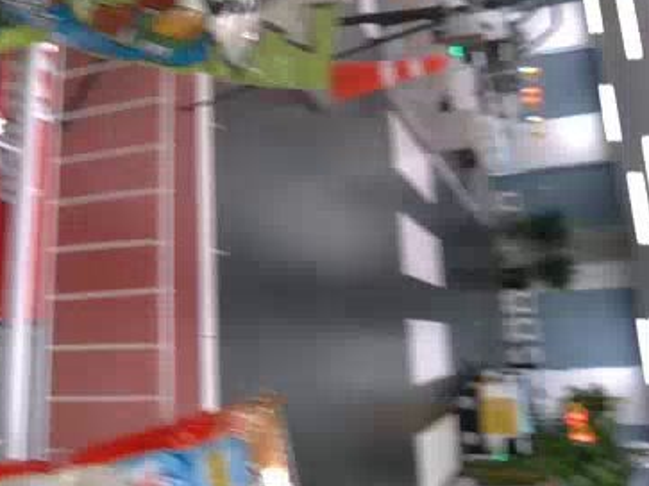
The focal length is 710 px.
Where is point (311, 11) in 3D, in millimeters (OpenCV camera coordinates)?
(-6, -119, 353)

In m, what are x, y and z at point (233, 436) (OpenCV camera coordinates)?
(-0.041, 0.086, 0.322)

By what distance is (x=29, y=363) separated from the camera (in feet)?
1.310

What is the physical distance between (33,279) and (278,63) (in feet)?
0.632

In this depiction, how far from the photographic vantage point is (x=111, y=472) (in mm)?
297

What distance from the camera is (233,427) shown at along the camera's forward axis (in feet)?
1.066

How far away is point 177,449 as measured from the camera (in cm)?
31.2

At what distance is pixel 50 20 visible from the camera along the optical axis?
0.334 metres

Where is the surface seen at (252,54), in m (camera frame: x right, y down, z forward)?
(-0.036, -0.095, 0.347)

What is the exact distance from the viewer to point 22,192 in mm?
405

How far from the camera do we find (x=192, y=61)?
34.6 centimetres

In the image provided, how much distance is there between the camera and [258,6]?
0.342 meters

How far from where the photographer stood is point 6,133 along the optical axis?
40.3 cm
